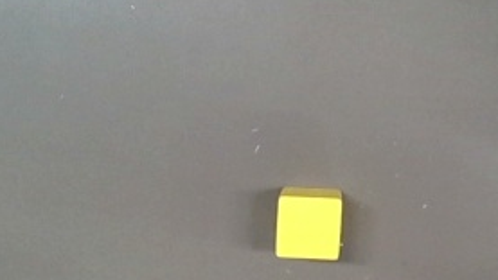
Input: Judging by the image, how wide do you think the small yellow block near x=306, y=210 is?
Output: 4.9 centimeters
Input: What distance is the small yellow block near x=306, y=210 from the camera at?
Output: 54.8 centimeters
